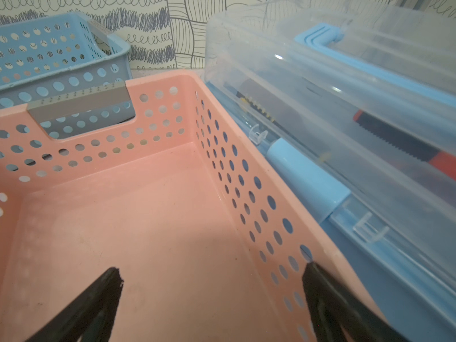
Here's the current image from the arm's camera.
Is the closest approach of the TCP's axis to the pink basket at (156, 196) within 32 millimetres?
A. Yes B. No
B.
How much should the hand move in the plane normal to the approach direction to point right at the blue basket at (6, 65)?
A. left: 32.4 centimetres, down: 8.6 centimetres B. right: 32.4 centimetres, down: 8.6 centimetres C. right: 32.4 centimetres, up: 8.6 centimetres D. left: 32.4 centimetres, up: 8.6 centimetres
D.
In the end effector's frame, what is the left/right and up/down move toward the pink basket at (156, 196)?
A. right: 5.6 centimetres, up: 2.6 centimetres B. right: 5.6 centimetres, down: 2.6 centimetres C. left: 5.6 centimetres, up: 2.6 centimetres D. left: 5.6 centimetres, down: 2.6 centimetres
D.
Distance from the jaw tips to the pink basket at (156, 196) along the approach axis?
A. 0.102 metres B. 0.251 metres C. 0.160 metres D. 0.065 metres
A.
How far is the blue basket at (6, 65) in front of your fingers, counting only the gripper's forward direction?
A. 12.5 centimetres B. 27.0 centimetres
B.
